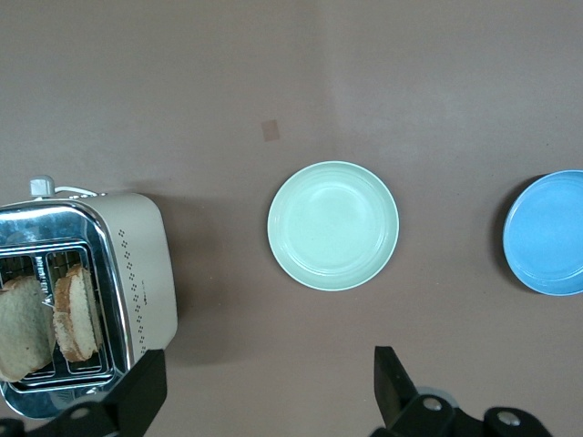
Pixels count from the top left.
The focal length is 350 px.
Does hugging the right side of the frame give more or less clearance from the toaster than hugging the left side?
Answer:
More.
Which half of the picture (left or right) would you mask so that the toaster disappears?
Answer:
Left.
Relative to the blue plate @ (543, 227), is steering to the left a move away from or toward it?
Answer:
Away from.
